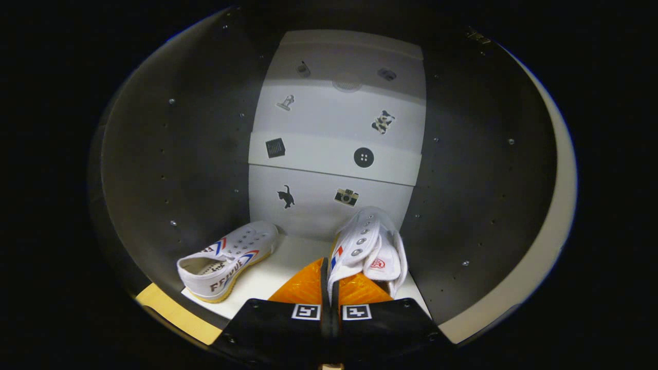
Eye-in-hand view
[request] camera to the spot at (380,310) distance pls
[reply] The distance between the lens and the spot at (380,310) is 6.0 centimetres.
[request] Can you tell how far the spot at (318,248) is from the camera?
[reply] Judging by eye, the spot at (318,248) is 32.2 centimetres from the camera.
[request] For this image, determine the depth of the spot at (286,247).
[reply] The image puts the spot at (286,247) at a depth of 30.6 centimetres.
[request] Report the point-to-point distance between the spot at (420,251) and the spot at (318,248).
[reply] Measured in 3D, the distance from the spot at (420,251) to the spot at (318,248) is 19.7 centimetres.
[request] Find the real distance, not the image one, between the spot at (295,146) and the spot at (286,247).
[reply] The spot at (295,146) and the spot at (286,247) sit about 22.8 centimetres from each other.
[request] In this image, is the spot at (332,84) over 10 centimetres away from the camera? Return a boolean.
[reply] true
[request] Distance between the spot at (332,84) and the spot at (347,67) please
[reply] The segment joining the spot at (332,84) and the spot at (347,67) has a length of 6.6 centimetres.
